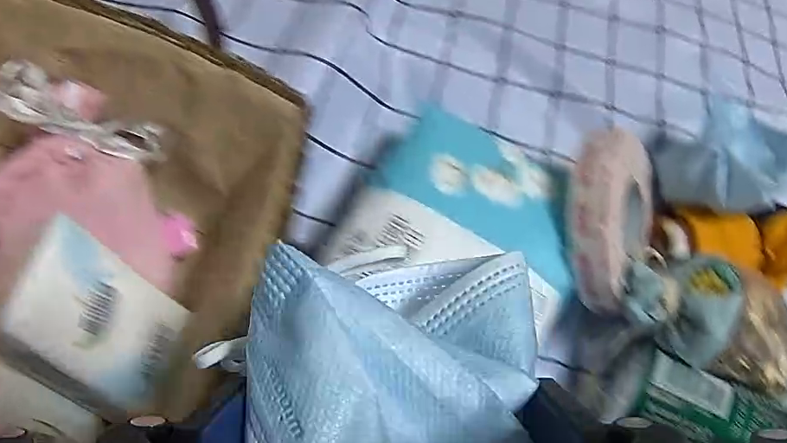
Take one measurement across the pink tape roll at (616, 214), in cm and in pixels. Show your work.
True span ~ 8.6 cm
Edges: (608, 128), (608, 310)
Span in the image = 310 - 128 = 182 px
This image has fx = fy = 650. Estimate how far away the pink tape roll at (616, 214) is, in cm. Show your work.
Depth = focal length * true span / span in the image = 650 * 8.6 / 182 = 30.7 cm
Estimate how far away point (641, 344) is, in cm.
28.3
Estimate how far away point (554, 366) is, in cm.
31.9
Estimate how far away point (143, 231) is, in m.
0.262
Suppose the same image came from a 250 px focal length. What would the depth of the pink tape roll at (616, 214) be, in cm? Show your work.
Depth = focal length * true span / span in the image = 250 * 8.6 / 182 = 11.8 cm
